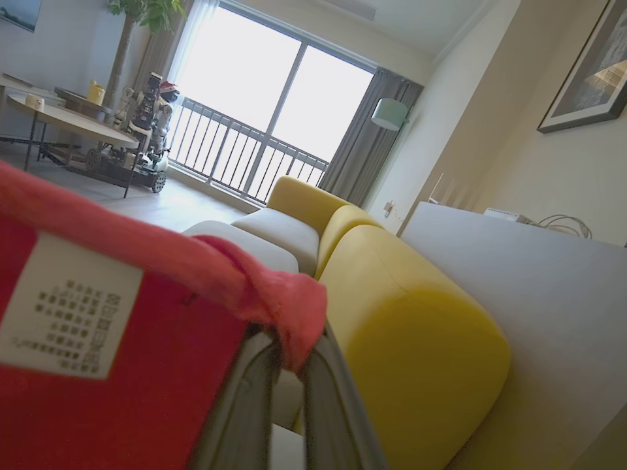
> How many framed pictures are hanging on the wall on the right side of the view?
There is one framed picture on the right wall.
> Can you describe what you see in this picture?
Your gripper holds red fabric with a white printed label in a tilted view of a living room with a yellow and light-grey sofa, a table, a plant, and a large window with curtains and a railing outside.
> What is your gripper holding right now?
A piece of red fabric.
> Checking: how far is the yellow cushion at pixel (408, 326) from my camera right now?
0.58 meters
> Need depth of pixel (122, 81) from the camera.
2.66 meters
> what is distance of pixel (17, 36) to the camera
1.84 meters
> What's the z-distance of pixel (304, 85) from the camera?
3.27 meters
